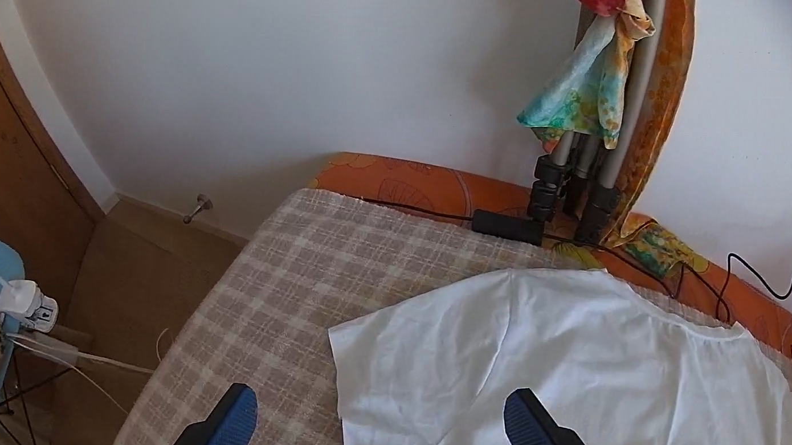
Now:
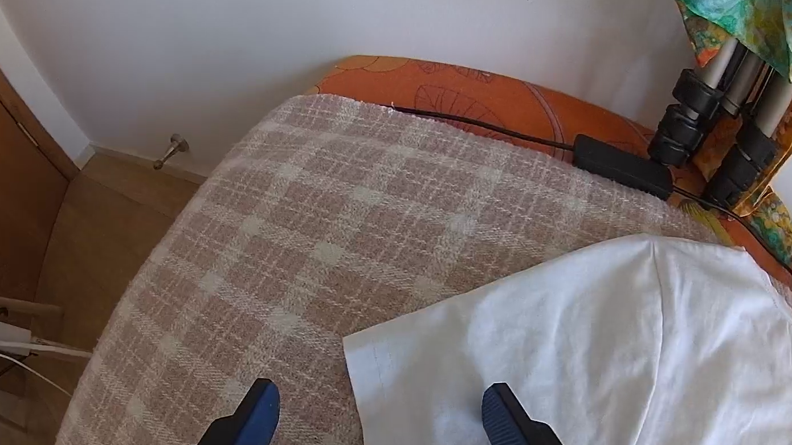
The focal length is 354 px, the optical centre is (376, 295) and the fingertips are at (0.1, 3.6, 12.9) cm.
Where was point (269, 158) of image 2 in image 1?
[288, 232]
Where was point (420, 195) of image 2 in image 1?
[373, 255]
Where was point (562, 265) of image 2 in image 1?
[447, 289]
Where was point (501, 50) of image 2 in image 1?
[439, 148]
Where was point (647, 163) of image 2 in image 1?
[526, 221]
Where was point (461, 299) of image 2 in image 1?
[387, 309]
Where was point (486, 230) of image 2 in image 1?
[407, 273]
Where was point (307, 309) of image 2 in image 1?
[310, 316]
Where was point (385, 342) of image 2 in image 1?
[349, 329]
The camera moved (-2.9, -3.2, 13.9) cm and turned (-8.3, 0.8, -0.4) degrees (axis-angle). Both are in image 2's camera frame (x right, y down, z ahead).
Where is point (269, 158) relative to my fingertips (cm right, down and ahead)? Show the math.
Match in image 1: (288, 232)
Lens distortion: too large to triangulate
Depth by eye ≈ 20.0 cm
Right of the camera ≈ -6.6 cm
Down from the camera ≈ -8.5 cm
Offset = (right, down, depth) - fingertips = (-6.6, -8.5, 20.0) - (0.1, 3.6, 12.9) = (-6.7, -12.1, 7.1) cm
Is that point where the fingertips would close? no
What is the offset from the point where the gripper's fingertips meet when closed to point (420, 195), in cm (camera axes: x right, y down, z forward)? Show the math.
Match in image 1: (373, 255)
Lens distortion: small
With the camera's turn undone = (373, 255) rotated by (8.3, -0.8, 0.4) degrees = (368, 202)
Disparity in x = 368 - 420 = -52 px
Pixels from centre = 368 - 376 = -8 px
Depth = (focal length · move right - pixels from centre · move ahead) / disparity = (354 · (-2.9) - (-8) · 13.9) / (-52) = (-1026.6 - (-111.2)) / (-52) = -915.4 / (-52) = 17.6 cm
Right of the camera ≈ 2.3 cm
Down from the camera ≈ -5.2 cm
Offset = (right, down, depth) - fingertips = (2.3, -5.2, 17.6) - (0.1, 3.6, 12.9) = (2.2, -8.8, 4.7) cm
Is that point where the fingertips would close? no
